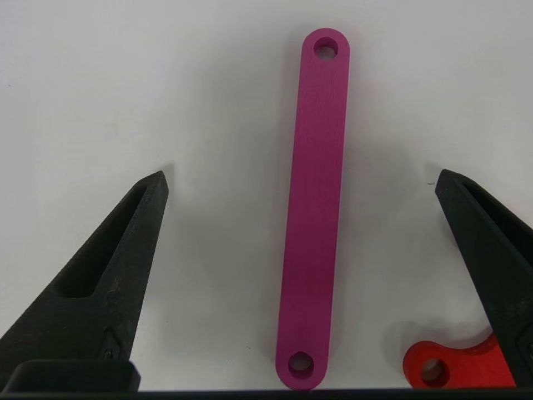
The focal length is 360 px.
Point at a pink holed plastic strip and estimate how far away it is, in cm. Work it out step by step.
Position in the image: (318, 148)
Opposite edges: (288, 207), (339, 211)
Span in the image = √((339 - 288)² + (211 - 207)²) = 51 px
Actual span ≈ 1.8 cm
Depth = focal length × actual span / span in the image = 360 × 1.8 / 51 = 12.7 cm
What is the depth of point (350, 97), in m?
0.141
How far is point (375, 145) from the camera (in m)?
0.139
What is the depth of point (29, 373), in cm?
5.8
